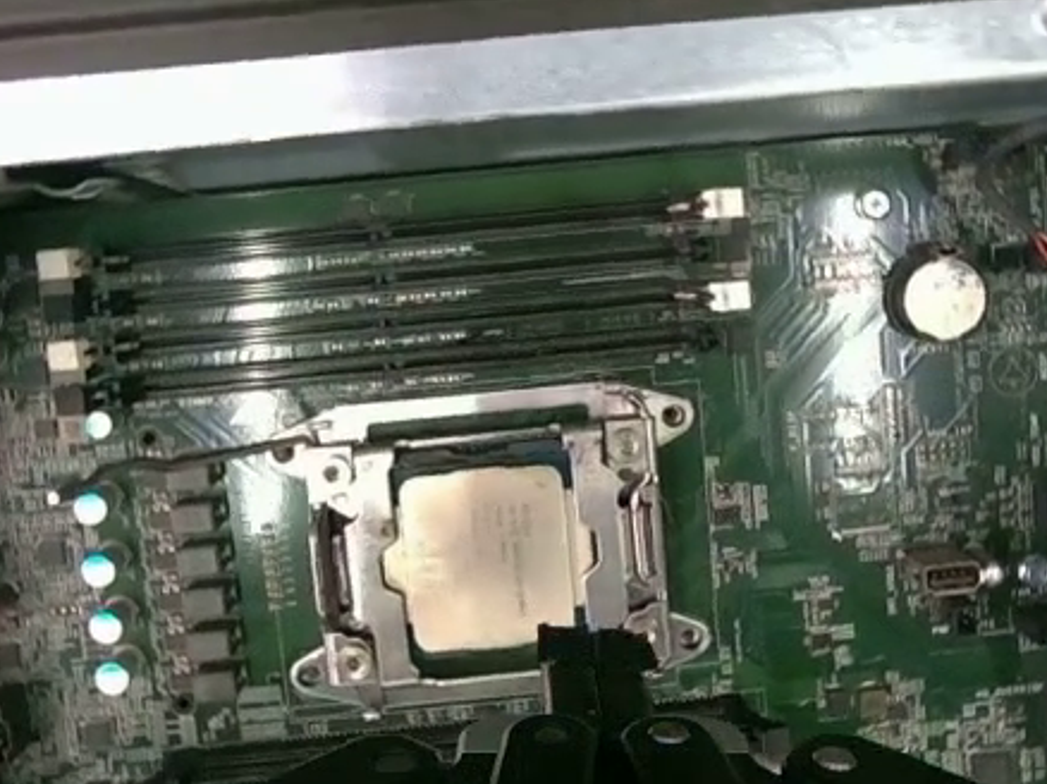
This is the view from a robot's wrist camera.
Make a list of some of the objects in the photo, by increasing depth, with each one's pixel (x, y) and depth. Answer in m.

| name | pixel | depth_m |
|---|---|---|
| metal CPU socket | [448, 531] | 0.225 |
| black memory slot | [605, 350] | 0.229 |

